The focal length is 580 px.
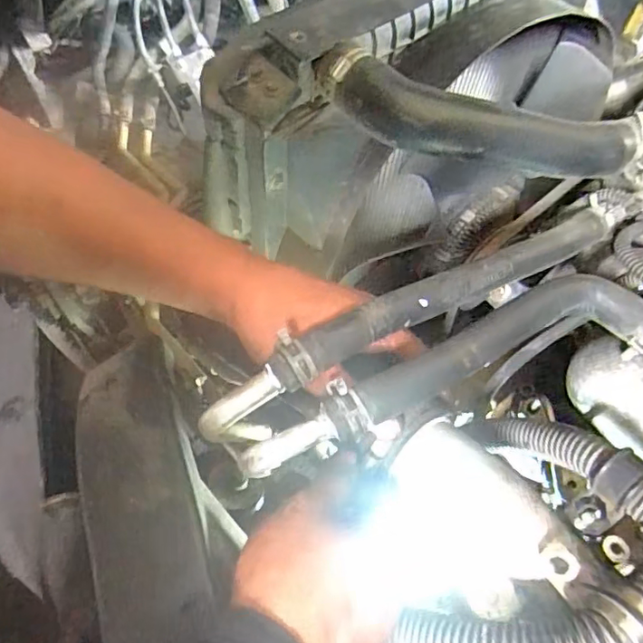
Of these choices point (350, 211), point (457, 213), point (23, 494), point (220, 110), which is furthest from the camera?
point (23, 494)

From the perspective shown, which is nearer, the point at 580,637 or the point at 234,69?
the point at 580,637

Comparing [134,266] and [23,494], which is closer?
[134,266]

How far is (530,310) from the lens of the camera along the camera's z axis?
1.199 feet

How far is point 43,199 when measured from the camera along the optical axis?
32.5 centimetres

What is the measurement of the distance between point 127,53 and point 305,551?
1020mm

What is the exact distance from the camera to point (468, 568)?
0.33 metres

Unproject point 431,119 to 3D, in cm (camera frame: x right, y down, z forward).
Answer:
(8.8, -16.1, 47.1)

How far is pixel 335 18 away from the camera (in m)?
0.50

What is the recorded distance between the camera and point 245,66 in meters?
0.49

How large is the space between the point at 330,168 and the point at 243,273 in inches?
7.66

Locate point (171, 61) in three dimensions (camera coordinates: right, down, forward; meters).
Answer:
(-0.248, -0.429, 0.966)

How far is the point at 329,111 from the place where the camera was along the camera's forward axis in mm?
509

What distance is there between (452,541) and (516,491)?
0.157 ft

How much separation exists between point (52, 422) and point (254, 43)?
1.14 metres

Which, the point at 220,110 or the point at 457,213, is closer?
the point at 220,110

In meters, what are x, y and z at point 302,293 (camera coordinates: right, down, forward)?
(-0.012, -0.018, 0.375)

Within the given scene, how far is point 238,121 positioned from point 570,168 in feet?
0.90

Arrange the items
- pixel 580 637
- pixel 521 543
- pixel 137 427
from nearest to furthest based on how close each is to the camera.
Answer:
pixel 580 637 → pixel 521 543 → pixel 137 427

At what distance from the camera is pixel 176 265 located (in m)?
0.36

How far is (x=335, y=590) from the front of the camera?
0.27 metres

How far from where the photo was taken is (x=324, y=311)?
37.6 centimetres

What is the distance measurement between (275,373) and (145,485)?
11.2cm
